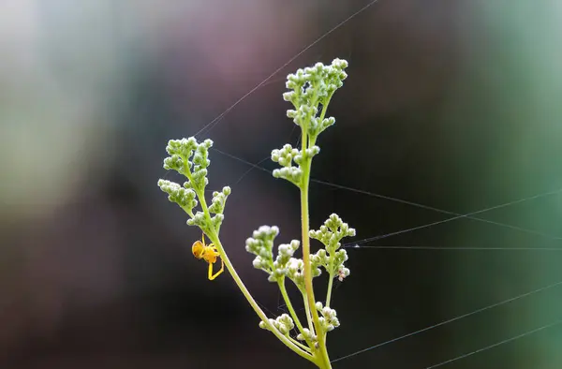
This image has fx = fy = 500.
(1) Which has the lower depth value, the flower bud cluster at [196, 184] or the yellow crab spider at [207, 256]?
Solution: the flower bud cluster
